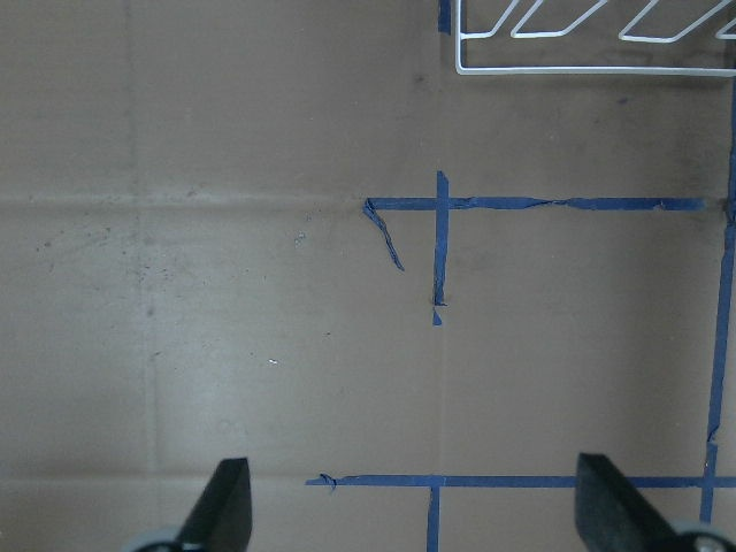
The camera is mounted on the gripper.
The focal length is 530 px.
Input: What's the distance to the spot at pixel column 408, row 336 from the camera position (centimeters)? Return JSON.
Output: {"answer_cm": 45.4}
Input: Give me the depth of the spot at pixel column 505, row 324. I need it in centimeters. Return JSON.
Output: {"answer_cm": 45.3}
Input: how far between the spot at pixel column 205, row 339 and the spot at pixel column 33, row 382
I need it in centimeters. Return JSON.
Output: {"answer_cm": 15.6}
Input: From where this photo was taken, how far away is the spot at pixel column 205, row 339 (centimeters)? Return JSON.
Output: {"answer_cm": 45.7}
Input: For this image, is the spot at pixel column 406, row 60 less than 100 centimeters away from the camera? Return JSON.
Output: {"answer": true}
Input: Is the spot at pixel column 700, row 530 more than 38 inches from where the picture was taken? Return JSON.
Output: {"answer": false}
